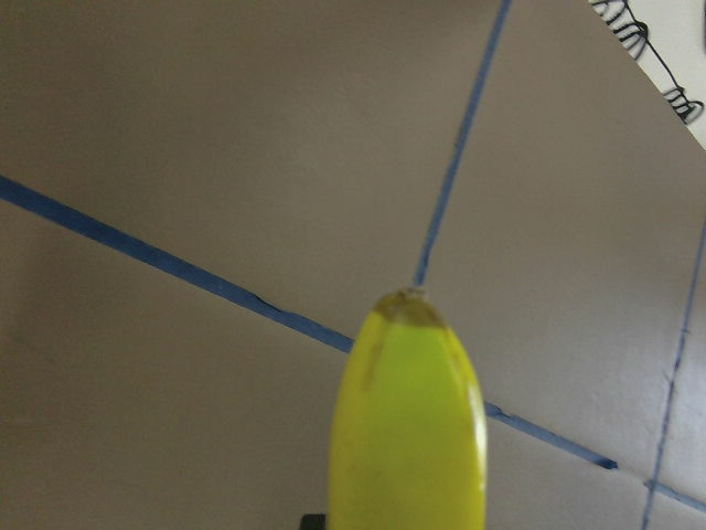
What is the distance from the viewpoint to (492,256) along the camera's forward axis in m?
0.423

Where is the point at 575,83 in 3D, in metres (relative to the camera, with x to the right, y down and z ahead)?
(0.210, -0.175, 0.485)

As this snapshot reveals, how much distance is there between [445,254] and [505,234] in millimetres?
71

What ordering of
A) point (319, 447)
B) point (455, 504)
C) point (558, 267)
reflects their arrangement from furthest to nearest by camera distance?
point (558, 267)
point (319, 447)
point (455, 504)

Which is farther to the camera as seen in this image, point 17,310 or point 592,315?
point 592,315

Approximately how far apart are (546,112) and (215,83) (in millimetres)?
304

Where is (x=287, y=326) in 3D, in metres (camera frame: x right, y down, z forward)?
(-0.041, 0.037, 0.322)

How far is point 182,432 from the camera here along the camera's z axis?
287mm

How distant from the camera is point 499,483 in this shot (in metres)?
0.428

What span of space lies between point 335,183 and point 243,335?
0.116 meters

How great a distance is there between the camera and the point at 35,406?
0.816 ft

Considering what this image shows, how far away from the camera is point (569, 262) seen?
481mm

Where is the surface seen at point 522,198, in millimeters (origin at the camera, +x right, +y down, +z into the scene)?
(146, -60, 444)

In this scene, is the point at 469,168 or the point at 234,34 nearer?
the point at 234,34

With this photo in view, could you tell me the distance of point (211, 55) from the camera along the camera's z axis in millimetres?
295

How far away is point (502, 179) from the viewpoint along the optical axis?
430 mm

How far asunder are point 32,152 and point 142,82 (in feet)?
0.220

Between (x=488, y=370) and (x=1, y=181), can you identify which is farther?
(x=488, y=370)

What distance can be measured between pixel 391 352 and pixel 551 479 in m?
0.431

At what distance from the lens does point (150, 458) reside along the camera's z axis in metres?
0.277

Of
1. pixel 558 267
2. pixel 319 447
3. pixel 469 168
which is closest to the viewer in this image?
pixel 319 447

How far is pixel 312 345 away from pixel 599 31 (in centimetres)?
43.1

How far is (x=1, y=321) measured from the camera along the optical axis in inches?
9.48
